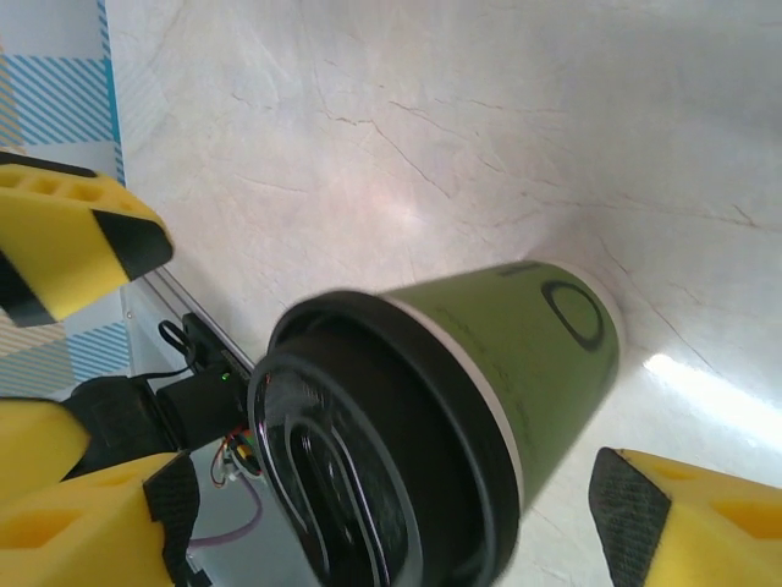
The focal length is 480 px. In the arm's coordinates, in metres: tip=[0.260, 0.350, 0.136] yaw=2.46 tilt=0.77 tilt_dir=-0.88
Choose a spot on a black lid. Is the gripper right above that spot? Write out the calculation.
Black lid: at (384, 453)
Where the gripper would land: (410, 463)
Offset right in the picture ≈ -0.004 m
Offset up in the picture ≈ 0.003 m
Picture right, in the arm's axes = (cos(yaw), sin(yaw)) = (cos(2.46), sin(2.46)) = (-0.777, 0.630)
Picture up, in the arm's axes = (-sin(yaw), cos(yaw)) = (-0.630, -0.777)
Move = offset right · picture right + offset up · picture up = -0.004 · (-0.777, 0.630) + 0.003 · (-0.630, -0.777) = (0.001, -0.005) m
New position = tip + move = (0.260, 0.350) + (0.001, -0.005) = (0.261, 0.345) m
Length of the move = √(0.001² + (-0.005)²) = 0.005 m
Lined up (within 0.02 m)? 0.005 < 0.02, so yes
